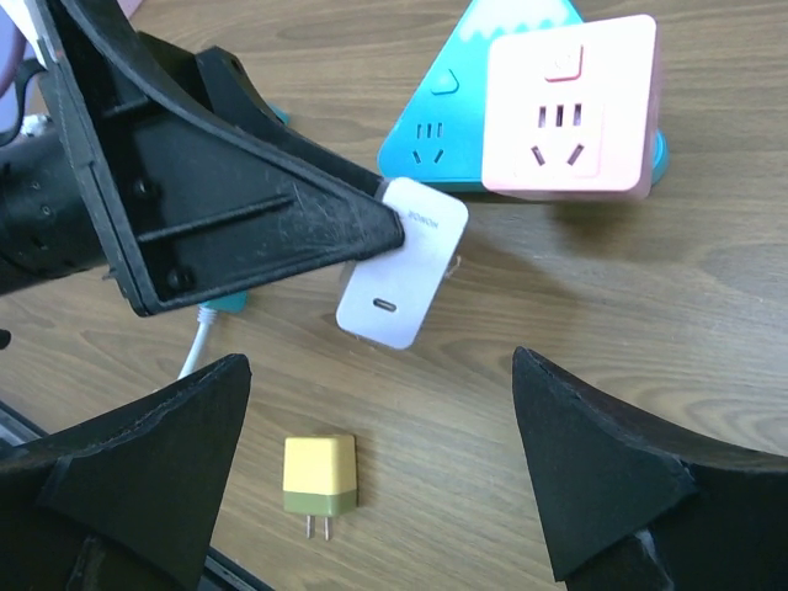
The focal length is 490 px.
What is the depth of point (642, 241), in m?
0.241
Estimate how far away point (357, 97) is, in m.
0.342
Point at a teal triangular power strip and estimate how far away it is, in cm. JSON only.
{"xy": [431, 147], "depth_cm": 26.9}
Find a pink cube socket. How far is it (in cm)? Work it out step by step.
Position in the image: (573, 91)
Endpoints: (571, 25), (571, 197)
Size in the image = 197 - 25 = 172 px
Actual size: about 6.1 cm
Depth = focal length * actual size / size in the image = 490 * 6.1 / 172 = 17.4 cm
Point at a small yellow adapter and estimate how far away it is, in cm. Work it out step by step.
Position in the image: (318, 480)
Endpoints: (283, 487), (356, 487)
Size in the image = 356 - 283 = 73 px
Actual size: about 4.4 cm
Depth = focal length * actual size / size in the image = 490 * 4.4 / 73 = 29.5 cm
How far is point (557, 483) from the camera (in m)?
0.108
